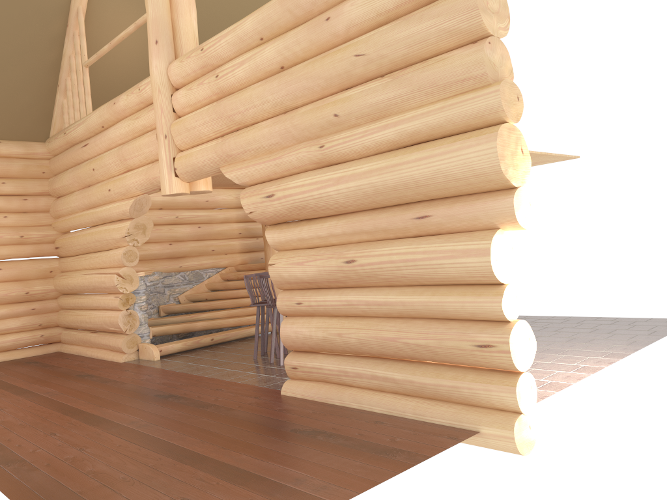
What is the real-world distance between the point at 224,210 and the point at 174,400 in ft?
22.0

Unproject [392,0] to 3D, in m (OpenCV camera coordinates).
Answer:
(0.54, -2.27, 5.27)

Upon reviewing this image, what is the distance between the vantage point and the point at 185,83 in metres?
8.13

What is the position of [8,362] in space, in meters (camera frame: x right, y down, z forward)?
(-6.27, 2.17, 11.16)

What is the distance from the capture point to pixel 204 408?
625 centimetres

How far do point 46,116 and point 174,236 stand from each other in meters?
3.57

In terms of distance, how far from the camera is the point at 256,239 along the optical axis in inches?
529

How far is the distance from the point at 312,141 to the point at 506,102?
227cm

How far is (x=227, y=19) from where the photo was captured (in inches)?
510

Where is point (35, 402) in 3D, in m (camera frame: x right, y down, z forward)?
(-3.78, 1.94, 7.33)

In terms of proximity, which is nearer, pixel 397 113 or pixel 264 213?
pixel 397 113

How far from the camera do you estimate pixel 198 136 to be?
7.79 metres

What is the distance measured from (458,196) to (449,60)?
1.13 metres

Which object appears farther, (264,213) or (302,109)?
(264,213)

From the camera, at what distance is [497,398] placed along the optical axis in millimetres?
4647

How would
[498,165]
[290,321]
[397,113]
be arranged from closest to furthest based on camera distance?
[498,165], [397,113], [290,321]

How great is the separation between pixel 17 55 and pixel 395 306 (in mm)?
9464

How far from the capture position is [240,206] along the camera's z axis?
519 inches

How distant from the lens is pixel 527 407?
463cm

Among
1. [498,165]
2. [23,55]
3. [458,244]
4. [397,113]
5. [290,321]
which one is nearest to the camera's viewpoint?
[498,165]

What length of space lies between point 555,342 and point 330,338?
3.88m

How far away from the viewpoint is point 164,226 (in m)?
11.9

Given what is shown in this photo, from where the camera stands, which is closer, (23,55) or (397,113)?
(397,113)
